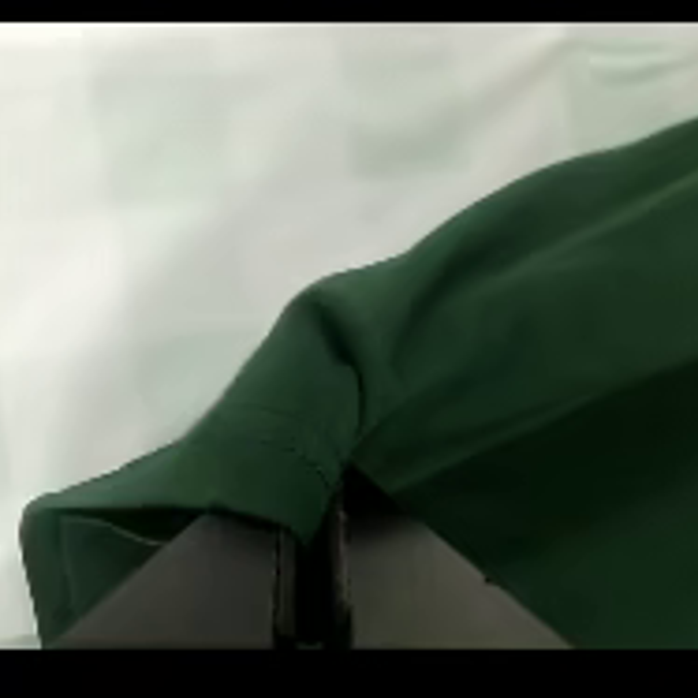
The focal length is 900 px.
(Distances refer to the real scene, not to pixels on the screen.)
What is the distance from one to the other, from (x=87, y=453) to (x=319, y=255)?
93 millimetres

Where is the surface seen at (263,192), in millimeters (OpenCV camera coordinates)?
(-27, -49, 279)

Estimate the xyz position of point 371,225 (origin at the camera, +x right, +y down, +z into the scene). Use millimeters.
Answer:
(7, -39, 287)

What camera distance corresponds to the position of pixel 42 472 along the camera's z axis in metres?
0.258

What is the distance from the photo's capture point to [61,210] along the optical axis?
26.3 cm

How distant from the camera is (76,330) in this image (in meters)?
0.263

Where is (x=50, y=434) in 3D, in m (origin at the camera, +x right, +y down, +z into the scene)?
(-0.087, 0.025, 0.260)

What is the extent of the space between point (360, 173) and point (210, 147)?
4.8cm

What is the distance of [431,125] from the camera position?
0.293 m

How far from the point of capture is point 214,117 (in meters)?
0.276

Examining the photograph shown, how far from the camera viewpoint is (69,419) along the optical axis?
261mm

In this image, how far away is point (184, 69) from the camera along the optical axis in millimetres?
274

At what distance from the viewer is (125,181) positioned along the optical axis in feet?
0.880

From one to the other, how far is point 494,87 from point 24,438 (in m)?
0.187

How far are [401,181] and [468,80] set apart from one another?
42mm

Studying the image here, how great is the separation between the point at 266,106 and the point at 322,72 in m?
0.022

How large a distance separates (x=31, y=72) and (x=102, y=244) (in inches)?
2.15

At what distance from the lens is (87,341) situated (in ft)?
0.865
